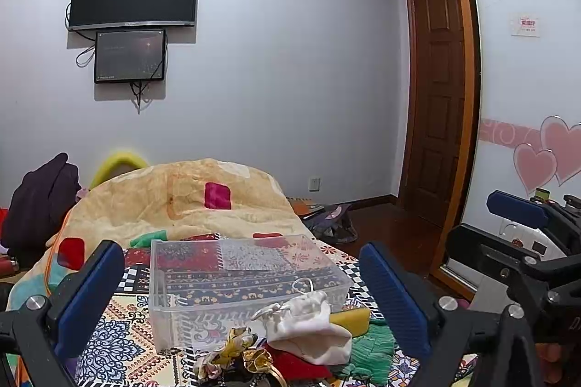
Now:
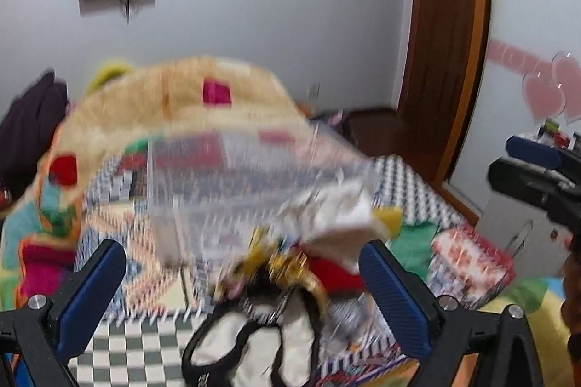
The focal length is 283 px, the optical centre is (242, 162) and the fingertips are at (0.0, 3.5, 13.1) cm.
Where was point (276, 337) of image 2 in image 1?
out of view
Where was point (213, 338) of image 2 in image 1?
out of view
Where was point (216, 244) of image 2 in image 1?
[205, 337]
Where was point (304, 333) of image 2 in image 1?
out of view
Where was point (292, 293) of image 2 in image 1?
[260, 378]
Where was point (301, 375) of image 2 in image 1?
out of view
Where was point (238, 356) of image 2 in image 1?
out of view
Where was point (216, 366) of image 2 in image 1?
out of view
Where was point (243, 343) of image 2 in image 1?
out of view
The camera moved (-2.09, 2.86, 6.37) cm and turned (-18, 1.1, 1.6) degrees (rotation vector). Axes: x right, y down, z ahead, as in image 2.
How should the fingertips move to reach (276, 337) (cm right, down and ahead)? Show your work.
In image 1: out of view, so can't triangulate
Estimated depth ≈ 18.7 cm
Right of the camera ≈ 2.6 cm
Down from the camera ≈ 13.5 cm
From the fingertips = (right, down, depth) - fingertips = (2.6, 13.5, 18.7) - (0.0, 3.5, 13.1) = (2.6, 10.0, 5.6) cm
Is that point where the fingertips would close? no
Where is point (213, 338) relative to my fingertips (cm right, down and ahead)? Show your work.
In image 1: out of view, so can't triangulate
Estimated depth ≈ 18.8 cm
Right of the camera ≈ -2.3 cm
Down from the camera ≈ 13.7 cm
From the fingertips = (right, down, depth) - fingertips = (-2.3, 13.7, 18.8) - (0.0, 3.5, 13.1) = (-2.3, 10.2, 5.7) cm
Is that point where the fingertips would close? no
